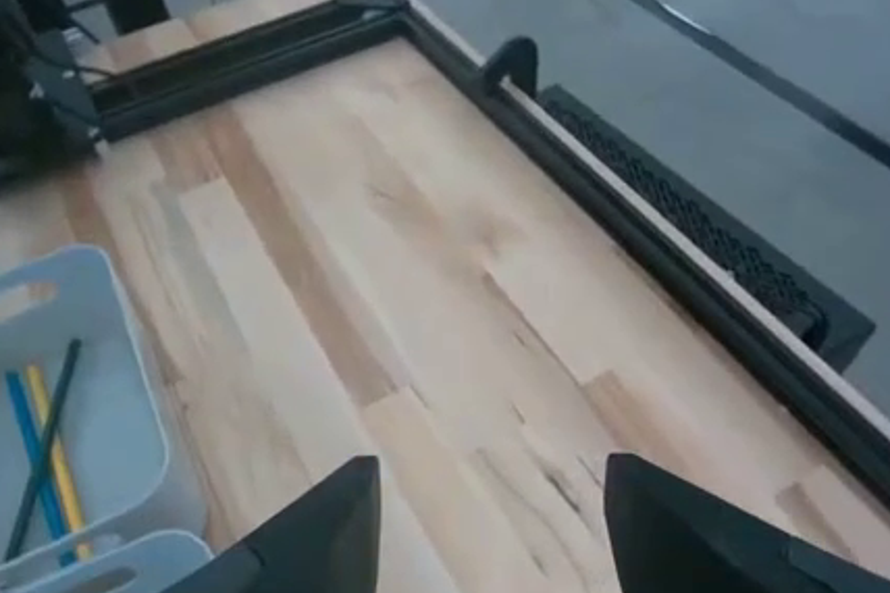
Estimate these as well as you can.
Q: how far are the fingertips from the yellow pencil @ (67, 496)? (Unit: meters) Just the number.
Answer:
0.373
